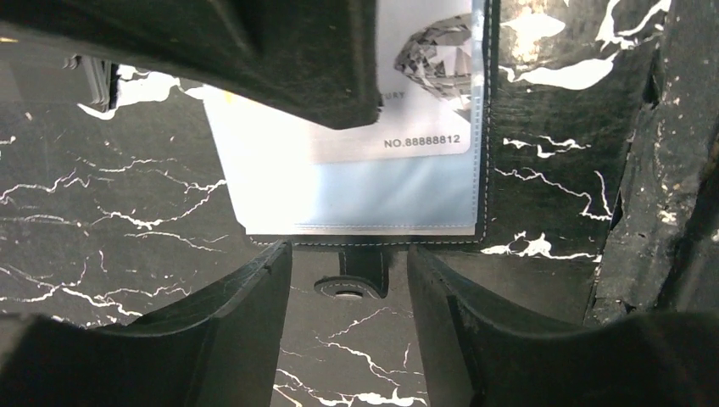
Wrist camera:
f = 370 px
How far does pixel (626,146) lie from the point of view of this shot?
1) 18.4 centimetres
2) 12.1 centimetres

2) 12.1 centimetres

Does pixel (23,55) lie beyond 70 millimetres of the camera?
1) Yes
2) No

1) Yes

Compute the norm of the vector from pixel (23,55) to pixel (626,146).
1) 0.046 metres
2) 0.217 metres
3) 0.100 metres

2) 0.217 metres

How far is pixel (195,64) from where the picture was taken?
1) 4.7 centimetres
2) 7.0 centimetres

2) 7.0 centimetres

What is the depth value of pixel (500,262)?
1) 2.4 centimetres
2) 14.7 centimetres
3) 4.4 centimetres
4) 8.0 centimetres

2) 14.7 centimetres

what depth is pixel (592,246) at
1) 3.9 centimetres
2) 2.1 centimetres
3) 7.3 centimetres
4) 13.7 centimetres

4) 13.7 centimetres

